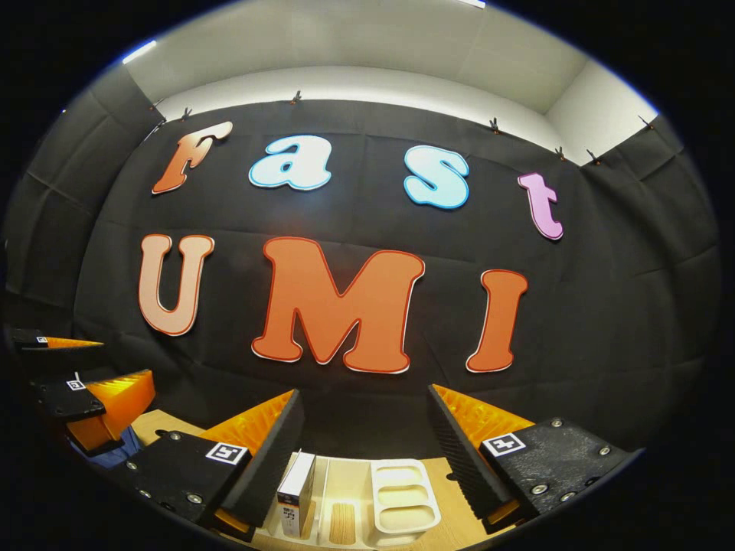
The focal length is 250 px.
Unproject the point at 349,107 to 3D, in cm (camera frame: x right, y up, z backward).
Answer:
(-5.3, 67.8, -68.2)

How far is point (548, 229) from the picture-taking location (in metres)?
0.645

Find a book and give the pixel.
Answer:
[296, 493]

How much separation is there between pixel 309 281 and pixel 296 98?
0.779m

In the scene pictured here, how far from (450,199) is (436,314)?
1.131 feet

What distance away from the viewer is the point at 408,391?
52.6 centimetres

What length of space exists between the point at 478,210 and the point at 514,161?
0.385 meters

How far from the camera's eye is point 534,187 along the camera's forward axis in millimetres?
679

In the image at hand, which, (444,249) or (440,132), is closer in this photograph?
(444,249)

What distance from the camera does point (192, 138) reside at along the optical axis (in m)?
0.582

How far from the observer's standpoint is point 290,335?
50.7cm

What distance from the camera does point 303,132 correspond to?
63.2 cm

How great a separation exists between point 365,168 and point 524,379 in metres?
0.821

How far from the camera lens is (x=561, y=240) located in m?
0.648

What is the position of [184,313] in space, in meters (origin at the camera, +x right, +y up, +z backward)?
(-0.459, -0.106, -0.488)

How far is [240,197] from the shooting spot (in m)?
0.555
